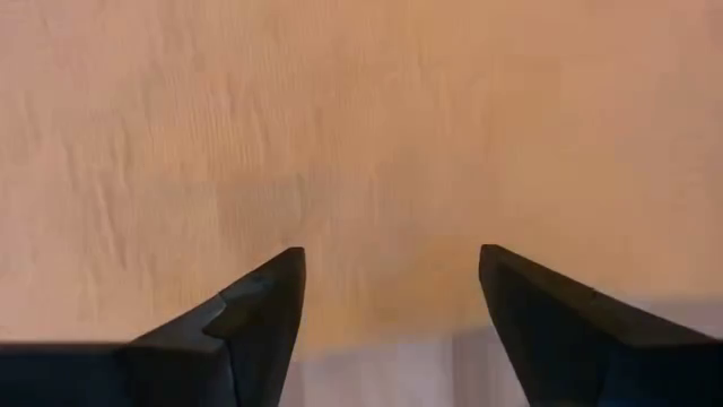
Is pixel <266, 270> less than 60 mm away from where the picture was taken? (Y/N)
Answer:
N
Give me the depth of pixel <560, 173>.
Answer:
About 13.9 cm
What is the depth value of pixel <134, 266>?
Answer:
About 13.6 cm
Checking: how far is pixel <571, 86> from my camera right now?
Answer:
About 13.6 cm
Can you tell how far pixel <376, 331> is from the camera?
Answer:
About 14.0 cm
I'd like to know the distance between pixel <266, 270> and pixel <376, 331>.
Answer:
About 7.0 cm
